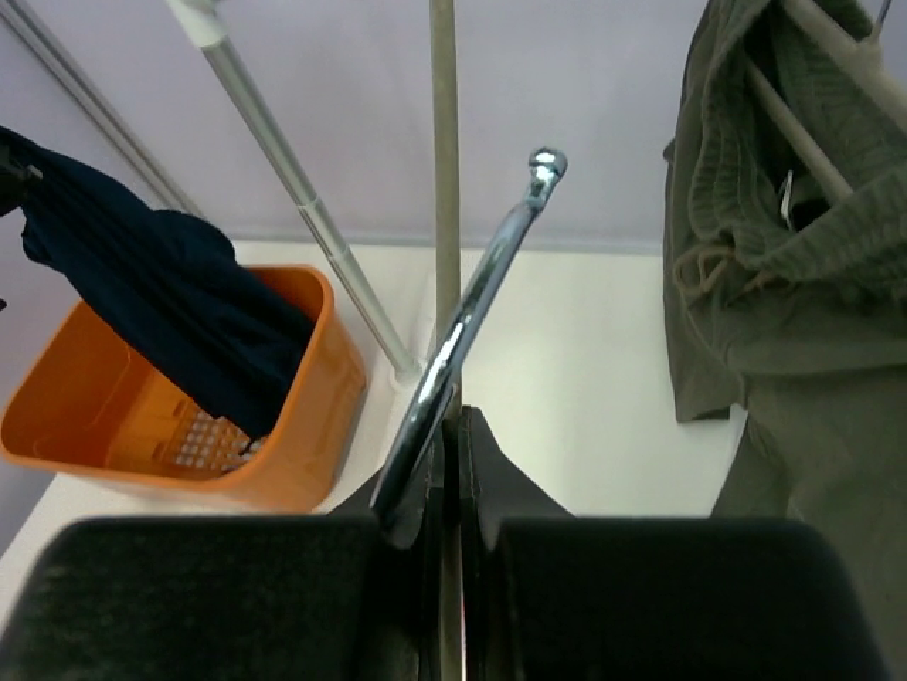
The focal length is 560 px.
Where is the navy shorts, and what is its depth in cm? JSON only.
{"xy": [156, 312], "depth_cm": 52.6}
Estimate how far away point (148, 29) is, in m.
0.679
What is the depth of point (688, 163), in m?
0.413
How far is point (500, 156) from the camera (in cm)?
69.9
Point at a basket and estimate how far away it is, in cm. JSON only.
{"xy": [298, 454], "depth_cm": 57.3}
